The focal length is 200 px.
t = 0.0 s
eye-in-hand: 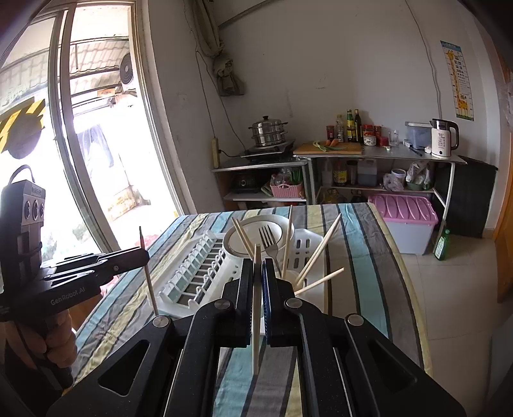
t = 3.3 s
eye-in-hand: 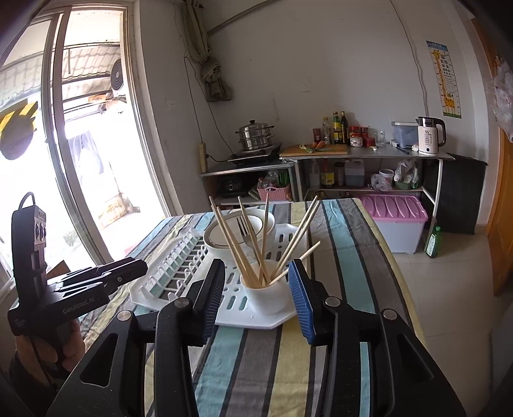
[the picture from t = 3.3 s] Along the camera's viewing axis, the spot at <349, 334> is 6 centimeters out.
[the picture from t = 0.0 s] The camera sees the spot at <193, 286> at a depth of 41 centimeters.
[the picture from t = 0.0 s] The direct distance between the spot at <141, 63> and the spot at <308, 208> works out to 140 centimeters.
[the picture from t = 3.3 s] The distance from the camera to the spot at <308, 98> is 133 centimeters.
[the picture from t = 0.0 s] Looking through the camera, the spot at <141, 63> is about 86 centimeters away.
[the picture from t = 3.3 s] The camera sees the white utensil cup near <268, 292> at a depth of 26 centimeters.
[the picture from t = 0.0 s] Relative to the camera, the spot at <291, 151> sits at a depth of 145 centimeters.
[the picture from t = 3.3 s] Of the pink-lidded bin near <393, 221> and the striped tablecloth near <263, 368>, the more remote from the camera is the pink-lidded bin.
